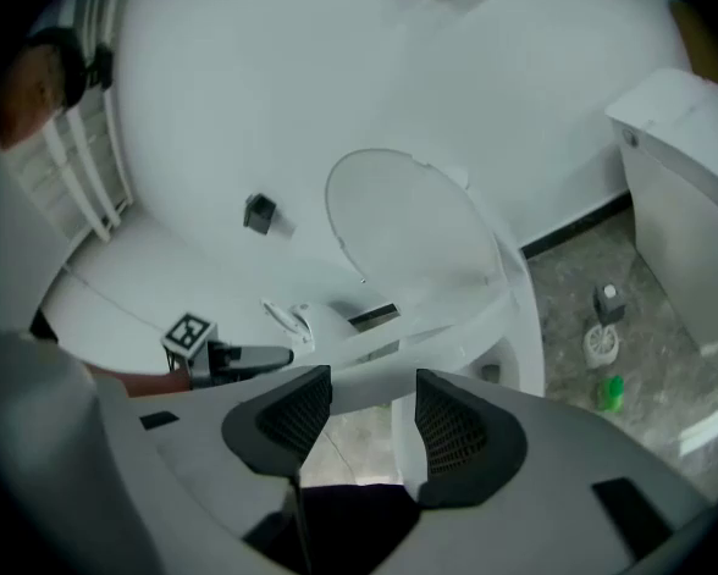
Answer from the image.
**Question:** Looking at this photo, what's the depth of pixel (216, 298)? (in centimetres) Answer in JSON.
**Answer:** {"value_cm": 148.4}

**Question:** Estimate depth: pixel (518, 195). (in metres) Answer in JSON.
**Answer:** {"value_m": 0.478}

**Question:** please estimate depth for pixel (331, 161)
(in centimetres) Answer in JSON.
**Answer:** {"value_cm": 59.4}

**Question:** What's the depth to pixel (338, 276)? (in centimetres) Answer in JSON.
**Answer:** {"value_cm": 116.4}

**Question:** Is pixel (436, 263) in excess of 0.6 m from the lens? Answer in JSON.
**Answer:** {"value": false}

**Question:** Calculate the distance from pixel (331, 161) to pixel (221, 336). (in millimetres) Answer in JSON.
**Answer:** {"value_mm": 1652}

